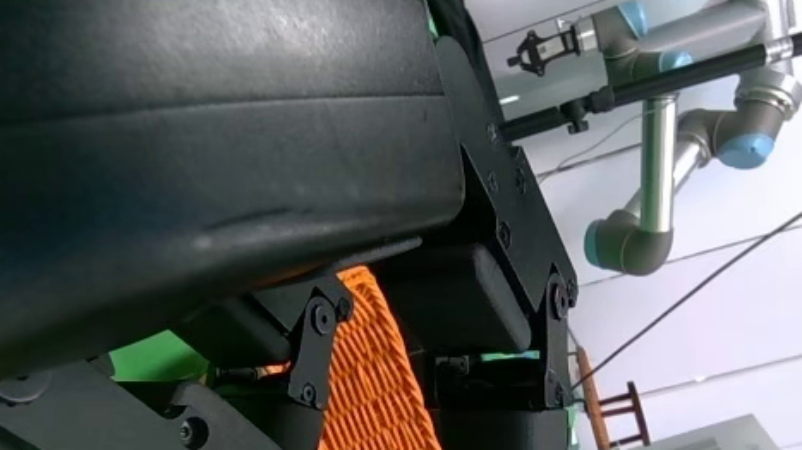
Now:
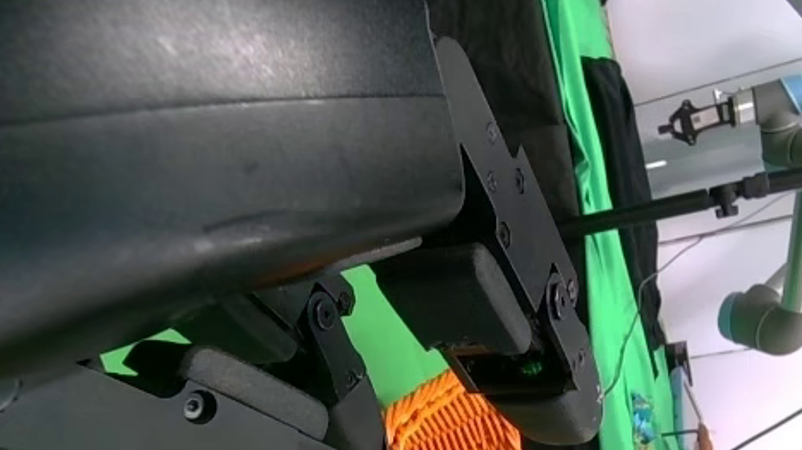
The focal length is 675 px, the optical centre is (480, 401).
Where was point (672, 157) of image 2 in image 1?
[523, 91]
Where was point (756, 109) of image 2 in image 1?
[597, 36]
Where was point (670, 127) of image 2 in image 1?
[518, 59]
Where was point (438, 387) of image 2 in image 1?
hidden
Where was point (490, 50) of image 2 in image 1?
out of view
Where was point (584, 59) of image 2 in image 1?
out of view
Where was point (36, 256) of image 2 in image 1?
on the gripper
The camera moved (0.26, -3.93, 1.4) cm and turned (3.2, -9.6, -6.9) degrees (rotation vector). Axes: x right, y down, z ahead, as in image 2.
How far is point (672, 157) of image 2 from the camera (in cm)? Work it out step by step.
In image 1: (523, 91)
Lens distortion: small
With the camera's turn undone = (523, 91) rotated by (-3.2, 9.6, 6.9) degrees = (672, 141)
Parallax in y = 141 − 157 = -16 px
Pixels from centre = 141 − 401 = -260 px
Depth = (focal length × move down − pixels from centre × move ahead) / parallax = (675 × (-3.93) − (-260) × 1.4) / (-16) = (-2652.75 − (-364)) / (-16) = -2288.75 / (-16) = 143.0 cm
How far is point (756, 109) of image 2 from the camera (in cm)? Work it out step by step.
In image 1: (597, 36)
Lens distortion: small
With the camera's turn undone = (597, 36) rotated by (-3.2, 9.6, 6.9) degrees = (755, 91)
Parallax in y = 91 − 109 = -18 px
Pixels from centre = 91 − 401 = -310 px
Depth = (focal length × move down − pixels from centre × move ahead) / parallax = (675 × (-3.93) − (-310) × 1.4) / (-18) = (-2652.75 − (-434)) / (-18) = -2218.75 / (-18) = 123.3 cm
